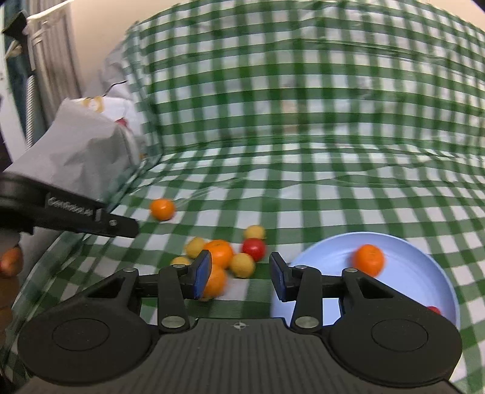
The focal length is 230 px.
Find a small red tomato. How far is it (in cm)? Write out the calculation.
Location: (253, 246)
Edges: (244, 240), (264, 255)
Span in pixels = √((264 - 244)² + (255 - 240)²) = 25 px
Physical span ≈ 2.9 cm
Depth = focal length × physical span / span in pixels = 230 × 2.9 / 25 = 26.7 cm
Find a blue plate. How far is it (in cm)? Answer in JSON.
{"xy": [409, 271], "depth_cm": 19.5}
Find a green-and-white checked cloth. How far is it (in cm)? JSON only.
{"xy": [310, 121], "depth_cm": 47.0}
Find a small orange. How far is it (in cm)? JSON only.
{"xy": [369, 257], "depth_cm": 20.3}
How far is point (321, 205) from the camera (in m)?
0.319
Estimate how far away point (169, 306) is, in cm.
6.4
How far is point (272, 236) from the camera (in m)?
0.295
